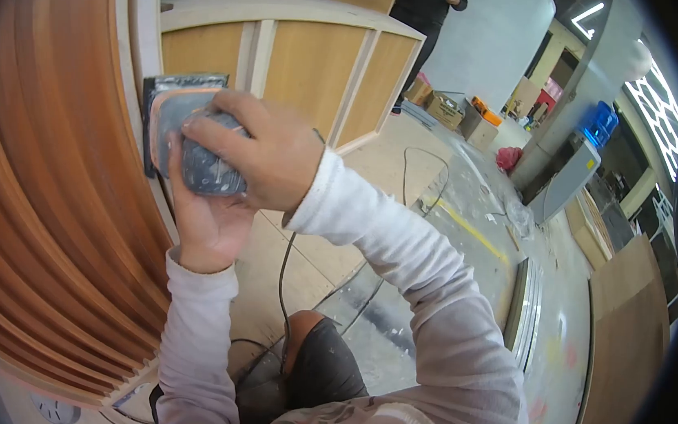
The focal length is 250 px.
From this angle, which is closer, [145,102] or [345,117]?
[145,102]

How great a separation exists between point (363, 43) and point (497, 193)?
1772 mm

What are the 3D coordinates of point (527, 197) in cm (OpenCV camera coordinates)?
(172.2, -12.0, 179.3)

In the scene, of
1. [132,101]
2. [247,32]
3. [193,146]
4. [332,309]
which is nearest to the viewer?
[193,146]

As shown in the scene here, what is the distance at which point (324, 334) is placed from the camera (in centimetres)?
48.0

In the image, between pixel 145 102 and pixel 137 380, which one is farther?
pixel 137 380

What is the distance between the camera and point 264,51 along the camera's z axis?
0.375 meters

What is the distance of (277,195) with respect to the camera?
0.210 metres

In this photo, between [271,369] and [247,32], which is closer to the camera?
[247,32]

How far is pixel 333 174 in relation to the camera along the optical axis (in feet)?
0.721

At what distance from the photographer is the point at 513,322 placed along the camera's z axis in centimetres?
98.6

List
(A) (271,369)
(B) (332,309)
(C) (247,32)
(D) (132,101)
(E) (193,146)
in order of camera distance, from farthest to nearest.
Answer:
1. (B) (332,309)
2. (A) (271,369)
3. (C) (247,32)
4. (D) (132,101)
5. (E) (193,146)

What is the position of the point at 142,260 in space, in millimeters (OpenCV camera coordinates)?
(-279, 72, 274)

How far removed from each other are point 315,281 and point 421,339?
0.583 metres

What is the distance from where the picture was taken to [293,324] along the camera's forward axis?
0.479 m

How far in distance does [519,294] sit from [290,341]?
135.6cm

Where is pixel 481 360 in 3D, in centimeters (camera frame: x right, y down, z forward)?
(14.2, 14.1, 18.2)

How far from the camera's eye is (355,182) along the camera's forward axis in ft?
0.771

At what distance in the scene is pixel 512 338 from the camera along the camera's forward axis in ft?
2.915

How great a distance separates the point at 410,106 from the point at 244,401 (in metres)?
2.246

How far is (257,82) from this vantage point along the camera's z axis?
0.425m

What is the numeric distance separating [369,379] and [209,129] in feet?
2.819

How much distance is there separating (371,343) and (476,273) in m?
0.772
